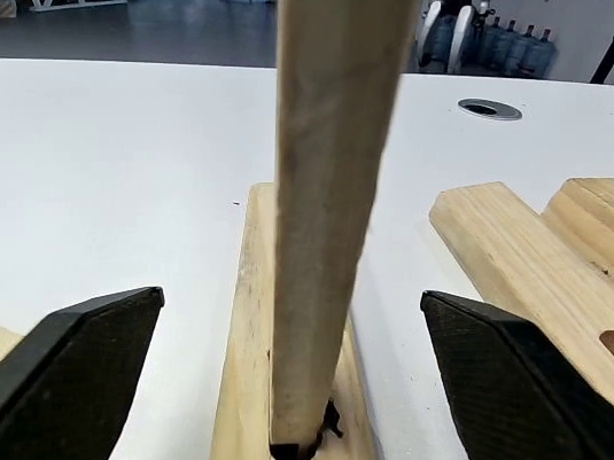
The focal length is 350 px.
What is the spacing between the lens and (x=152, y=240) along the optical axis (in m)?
0.164

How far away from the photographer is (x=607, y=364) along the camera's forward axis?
0.321 feet

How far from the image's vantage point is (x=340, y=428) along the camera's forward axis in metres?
0.087

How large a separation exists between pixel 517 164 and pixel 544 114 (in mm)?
146

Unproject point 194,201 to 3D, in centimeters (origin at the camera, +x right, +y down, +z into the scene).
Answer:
(-6.2, -1.5, 19.4)

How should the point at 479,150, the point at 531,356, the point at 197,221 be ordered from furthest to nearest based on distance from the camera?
the point at 479,150
the point at 197,221
the point at 531,356

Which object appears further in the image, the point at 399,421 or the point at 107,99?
the point at 107,99

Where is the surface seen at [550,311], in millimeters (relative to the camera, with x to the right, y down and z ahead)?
(80, 27, 114)

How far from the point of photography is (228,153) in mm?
246

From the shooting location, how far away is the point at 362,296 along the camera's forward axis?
0.143 metres

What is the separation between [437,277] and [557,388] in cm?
10.4

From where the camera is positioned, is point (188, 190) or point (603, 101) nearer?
point (188, 190)

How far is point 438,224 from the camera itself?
17.8cm

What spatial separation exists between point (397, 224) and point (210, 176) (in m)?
0.116

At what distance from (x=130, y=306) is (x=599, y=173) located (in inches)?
12.51

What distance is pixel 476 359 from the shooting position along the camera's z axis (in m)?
0.069

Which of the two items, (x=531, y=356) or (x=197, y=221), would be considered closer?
(x=531, y=356)

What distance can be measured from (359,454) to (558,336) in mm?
72

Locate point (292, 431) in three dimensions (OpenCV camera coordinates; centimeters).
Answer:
(-0.3, 4.4, 7.2)

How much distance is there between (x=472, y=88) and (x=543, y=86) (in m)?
0.108

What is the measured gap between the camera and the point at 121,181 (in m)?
0.204

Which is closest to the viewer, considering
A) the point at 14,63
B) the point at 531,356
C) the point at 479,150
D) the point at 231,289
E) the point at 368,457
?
the point at 531,356

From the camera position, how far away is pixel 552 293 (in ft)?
0.396
